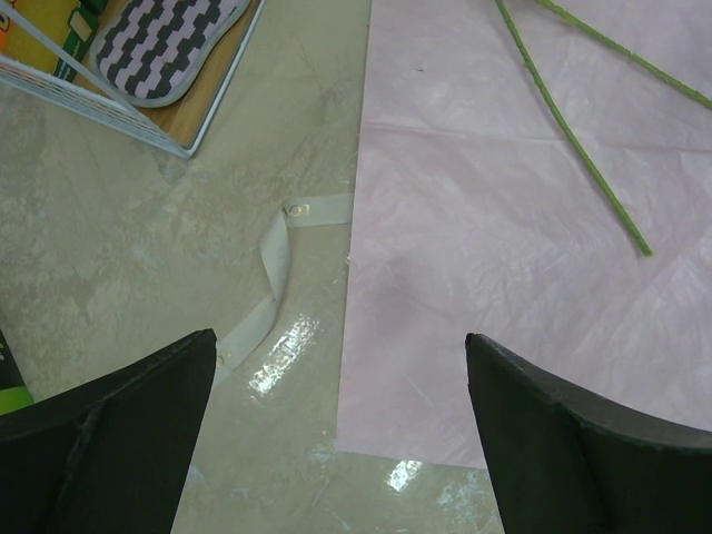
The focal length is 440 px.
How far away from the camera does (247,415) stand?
0.35 metres

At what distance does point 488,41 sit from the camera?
367 mm

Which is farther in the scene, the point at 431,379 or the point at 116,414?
the point at 431,379

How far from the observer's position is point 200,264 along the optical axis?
36.2 centimetres

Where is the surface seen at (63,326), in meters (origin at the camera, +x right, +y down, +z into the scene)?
(-0.253, 0.047, 0.362)

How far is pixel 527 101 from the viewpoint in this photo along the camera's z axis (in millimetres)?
361

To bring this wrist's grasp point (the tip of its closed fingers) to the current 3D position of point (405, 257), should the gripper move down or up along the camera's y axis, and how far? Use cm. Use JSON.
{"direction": "up", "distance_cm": 3.5}

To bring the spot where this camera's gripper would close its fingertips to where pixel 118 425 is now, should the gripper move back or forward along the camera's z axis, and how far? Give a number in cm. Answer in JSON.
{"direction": "back", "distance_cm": 6.0}

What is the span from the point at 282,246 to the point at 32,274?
222 mm

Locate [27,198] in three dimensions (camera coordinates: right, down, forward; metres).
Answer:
(-0.292, -0.063, 0.373)

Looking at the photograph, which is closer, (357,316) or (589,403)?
(589,403)

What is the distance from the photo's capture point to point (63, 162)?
37.4cm

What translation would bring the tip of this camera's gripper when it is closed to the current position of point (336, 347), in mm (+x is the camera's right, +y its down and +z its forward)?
(-13, 38, 204)

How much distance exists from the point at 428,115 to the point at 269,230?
0.538 feet

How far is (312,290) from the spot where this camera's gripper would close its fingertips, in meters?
0.21

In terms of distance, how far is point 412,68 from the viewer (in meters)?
0.37

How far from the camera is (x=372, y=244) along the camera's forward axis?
35.3 centimetres

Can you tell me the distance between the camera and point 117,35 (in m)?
0.35

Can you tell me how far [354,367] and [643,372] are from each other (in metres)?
0.23

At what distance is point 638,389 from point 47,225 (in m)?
0.51

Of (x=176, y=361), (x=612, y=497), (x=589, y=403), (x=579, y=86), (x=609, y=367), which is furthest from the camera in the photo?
(x=579, y=86)

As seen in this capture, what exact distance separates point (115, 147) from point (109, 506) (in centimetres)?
36.7

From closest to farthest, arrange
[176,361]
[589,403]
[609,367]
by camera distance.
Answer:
[589,403] → [176,361] → [609,367]

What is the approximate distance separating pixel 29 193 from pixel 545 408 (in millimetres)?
446

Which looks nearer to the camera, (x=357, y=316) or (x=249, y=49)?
(x=357, y=316)

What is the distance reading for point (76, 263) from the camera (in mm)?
366

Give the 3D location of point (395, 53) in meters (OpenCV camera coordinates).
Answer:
(0.028, -0.185, 0.369)
